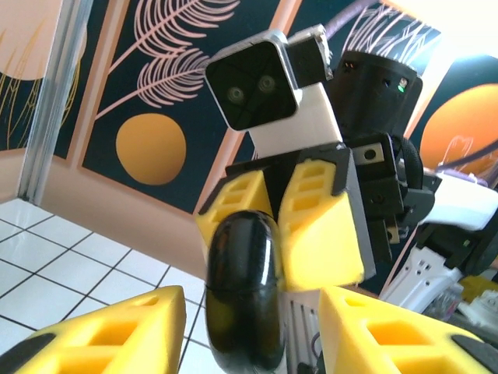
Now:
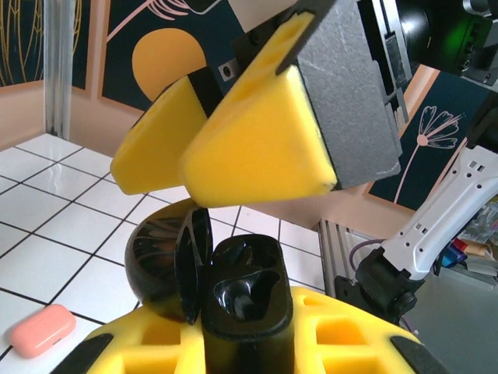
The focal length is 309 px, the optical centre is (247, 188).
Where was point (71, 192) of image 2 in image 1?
[34, 262]
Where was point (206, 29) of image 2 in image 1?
[189, 119]
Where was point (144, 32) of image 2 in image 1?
[131, 115]
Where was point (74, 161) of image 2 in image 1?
[42, 229]
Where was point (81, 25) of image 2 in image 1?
[73, 103]
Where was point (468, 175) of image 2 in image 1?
[418, 273]
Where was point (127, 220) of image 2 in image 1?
[90, 295]
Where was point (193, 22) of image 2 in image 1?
[177, 111]
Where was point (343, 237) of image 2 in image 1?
[307, 319]
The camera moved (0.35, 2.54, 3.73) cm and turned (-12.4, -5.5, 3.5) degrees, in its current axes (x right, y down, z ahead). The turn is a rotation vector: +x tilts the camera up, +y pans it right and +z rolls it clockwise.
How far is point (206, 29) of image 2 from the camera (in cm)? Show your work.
Match in image 1: (189, 119)
Lens distortion: small
Corrected for the turn = (189, 119) rotated by (12.4, 5.5, -3.5) degrees = (210, 49)
Parallax in y = 49 − 29 = 20 px
Pixels from centre = 49 − 188 = -139 px
Depth = (focal length × move down − pixels from centre × move ahead) / parallax = (309 × 2.54 − (-139) × 3.73) / 20 = (784.86 − (-518.47)) / 20 = 1303.33 / 20 = 65.2 cm
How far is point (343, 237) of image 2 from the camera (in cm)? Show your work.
Match in image 1: (307, 319)
Lens distortion: small
Corrected for the turn = (307, 319) rotated by (12.4, 5.5, -3.5) degrees = (339, 243)
Parallax in y = 243 − 237 = 6 px, too small to triangulate
Depth by eye ≈ 76.7 cm
